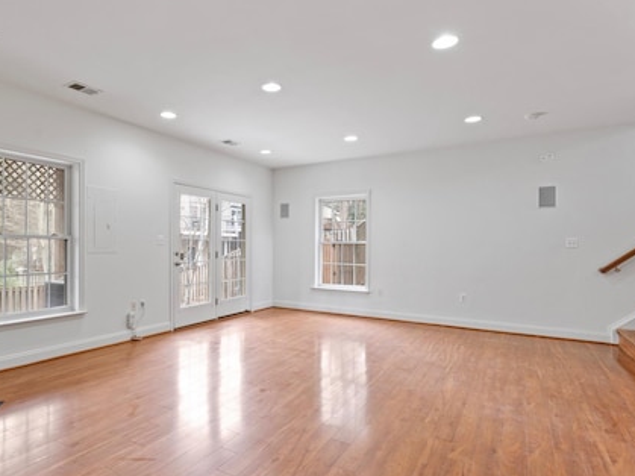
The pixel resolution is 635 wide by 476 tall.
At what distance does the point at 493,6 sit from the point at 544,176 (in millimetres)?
3587

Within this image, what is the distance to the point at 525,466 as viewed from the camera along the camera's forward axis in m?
2.25

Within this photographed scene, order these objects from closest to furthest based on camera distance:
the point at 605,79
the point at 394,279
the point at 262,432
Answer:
the point at 262,432, the point at 605,79, the point at 394,279

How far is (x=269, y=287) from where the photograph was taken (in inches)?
287

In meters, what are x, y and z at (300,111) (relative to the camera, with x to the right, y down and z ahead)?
(-0.22, -1.37, 4.35)

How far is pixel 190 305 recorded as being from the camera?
17.9ft

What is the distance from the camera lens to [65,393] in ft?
9.13

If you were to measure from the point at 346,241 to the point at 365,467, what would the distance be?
5.00m

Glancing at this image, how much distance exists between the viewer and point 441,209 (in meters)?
6.20

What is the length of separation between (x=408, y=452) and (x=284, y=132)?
12.9ft

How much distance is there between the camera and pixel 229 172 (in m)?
6.29

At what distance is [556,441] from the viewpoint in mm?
2568

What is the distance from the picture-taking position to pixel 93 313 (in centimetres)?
401

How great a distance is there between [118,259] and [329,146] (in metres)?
3.35

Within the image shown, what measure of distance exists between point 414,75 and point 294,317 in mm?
4082

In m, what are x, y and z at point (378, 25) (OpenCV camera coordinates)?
(0.37, -1.40, 2.75)

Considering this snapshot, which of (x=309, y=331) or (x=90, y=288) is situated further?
(x=309, y=331)

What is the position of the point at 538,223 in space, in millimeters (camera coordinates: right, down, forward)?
(2825, -169, 5677)

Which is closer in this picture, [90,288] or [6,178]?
[6,178]

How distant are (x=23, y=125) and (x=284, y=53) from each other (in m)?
2.57

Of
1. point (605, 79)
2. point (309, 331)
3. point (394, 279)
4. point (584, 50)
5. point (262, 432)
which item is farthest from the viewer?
point (394, 279)

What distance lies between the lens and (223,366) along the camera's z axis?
3693 millimetres

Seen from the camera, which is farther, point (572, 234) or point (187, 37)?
point (572, 234)
